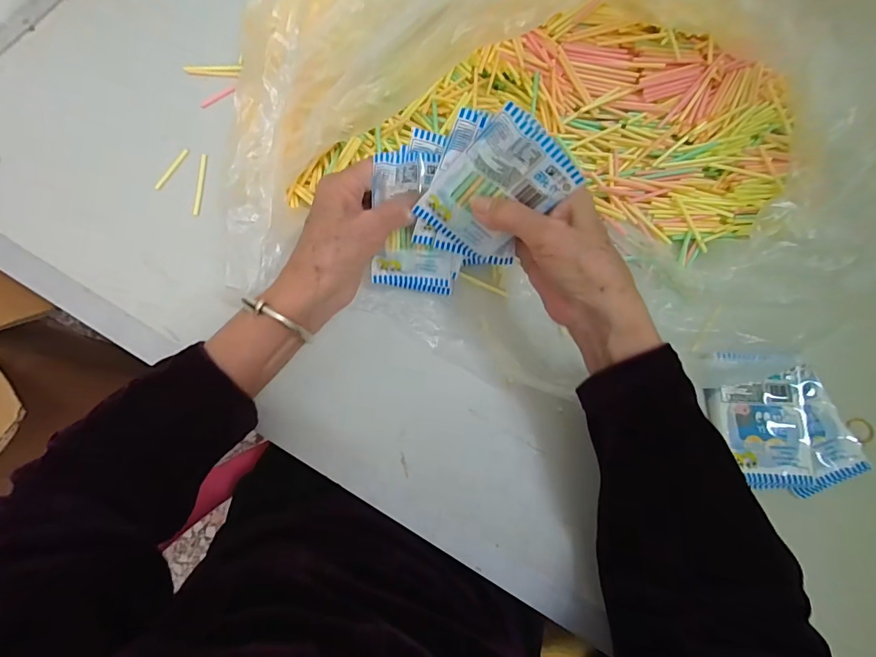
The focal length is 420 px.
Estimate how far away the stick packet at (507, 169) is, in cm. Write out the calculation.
Opposite edges: (449, 238), (551, 136)
True span ≈ 9.5 cm
Span in the image = √((551 − 449)² + (238 − 136)²) = 144 px
Depth = focal length × true span / span in the image = 420 × 9.5 / 144 = 27.7 cm
